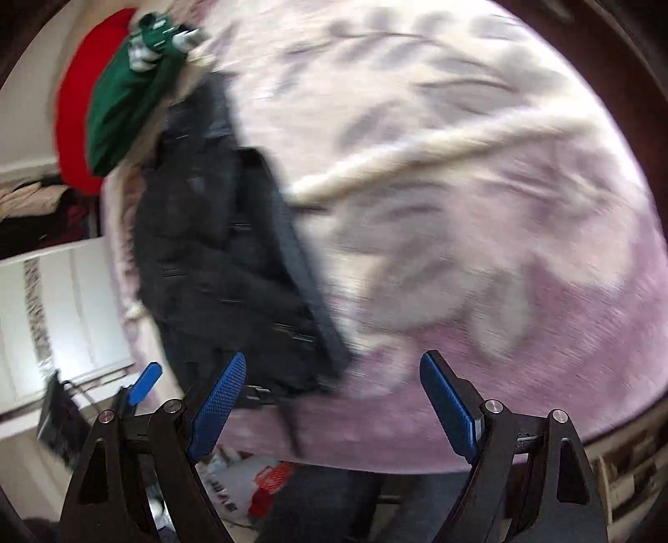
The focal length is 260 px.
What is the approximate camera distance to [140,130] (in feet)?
1.32

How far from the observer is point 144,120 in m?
0.38

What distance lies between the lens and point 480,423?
61 mm

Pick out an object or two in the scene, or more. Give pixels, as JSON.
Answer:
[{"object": "red cushion", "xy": [73, 126]}, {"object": "bed", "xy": [481, 209]}]
